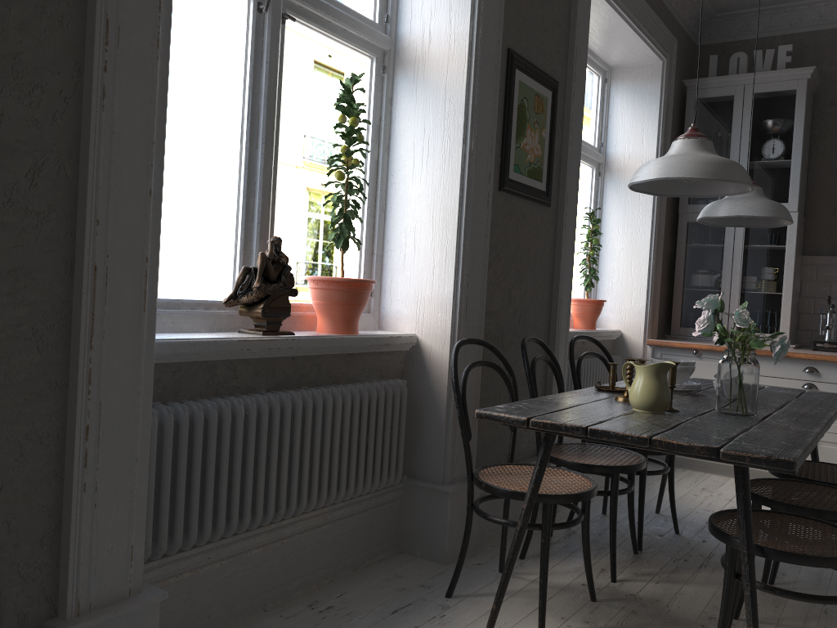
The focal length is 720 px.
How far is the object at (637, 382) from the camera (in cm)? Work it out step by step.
Edge pixels: (637, 359), (637, 409)
Actual size ≈ 17.6 cm
Size in the image = 409 - 359 = 50 px
Distance = focal length * actual size / size in the image = 720 * 17.6 / 50 = 253.4 cm
